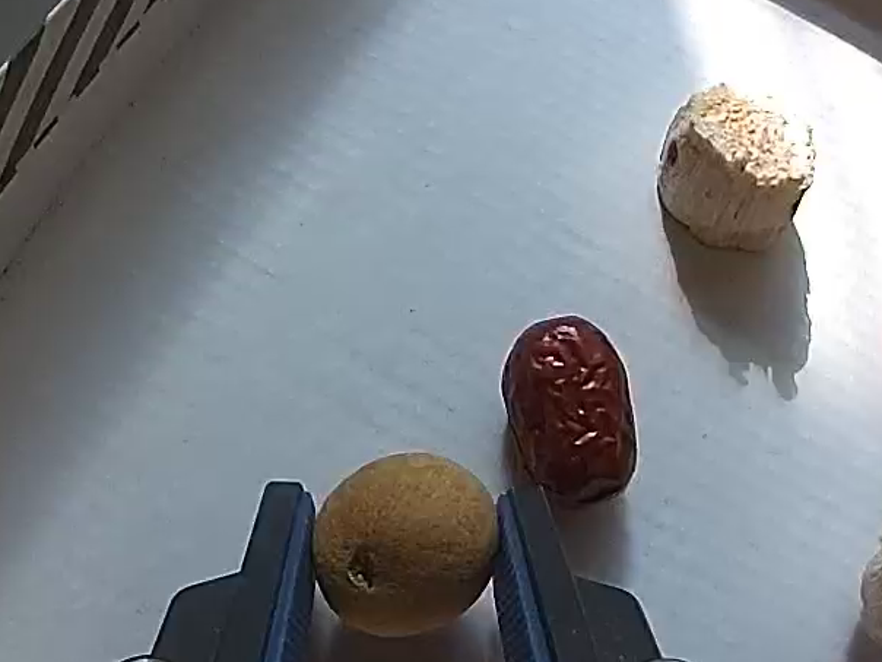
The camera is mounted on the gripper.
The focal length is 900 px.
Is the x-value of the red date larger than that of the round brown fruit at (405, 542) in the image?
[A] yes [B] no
[A] yes
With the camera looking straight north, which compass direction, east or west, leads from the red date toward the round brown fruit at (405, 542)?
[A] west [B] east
[A] west
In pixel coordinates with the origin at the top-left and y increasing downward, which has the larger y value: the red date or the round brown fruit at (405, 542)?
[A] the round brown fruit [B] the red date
[A] the round brown fruit
